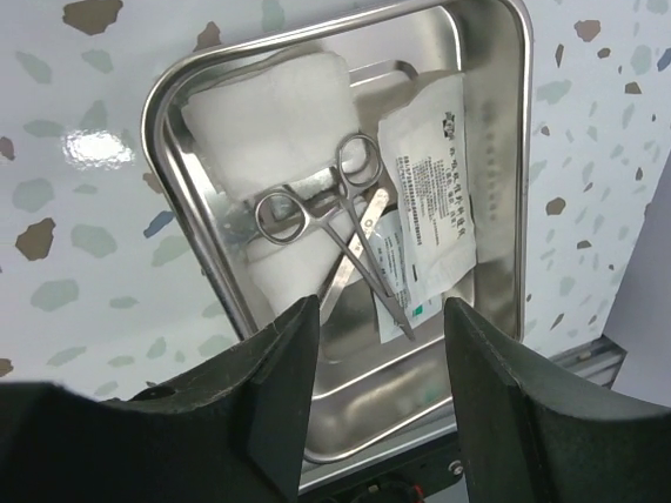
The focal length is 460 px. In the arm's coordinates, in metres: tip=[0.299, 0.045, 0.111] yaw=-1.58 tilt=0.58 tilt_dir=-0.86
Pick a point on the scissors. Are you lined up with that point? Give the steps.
Scissors: pixel (350, 187)
Going straight down, the gripper lands at: (295, 202)
Gap right in the picture ≈ 0.028 m
Gap up in the picture ≈ 0.004 m
Picture right, in the arm's axes = (cos(yaw), sin(yaw)) = (cos(-1.58), sin(-1.58)) = (-0.009, -1.000)
Picture up, in the arm's axes = (-sin(yaw), cos(yaw)) = (1.000, -0.009)
Move = gap right * picture right + gap up * picture up = 0.028 * (-0.009, -1.000) + 0.004 * (1.000, -0.009) = (0.004, -0.028) m
New position = tip + move = (0.299, 0.045) + (0.004, -0.028) = (0.303, 0.017) m
Distance to move = sqrt(0.004^2 + (-0.028)^2) = 0.028 m
Lined up (within 0.02 m)? 0.028 >= 0.02, so no
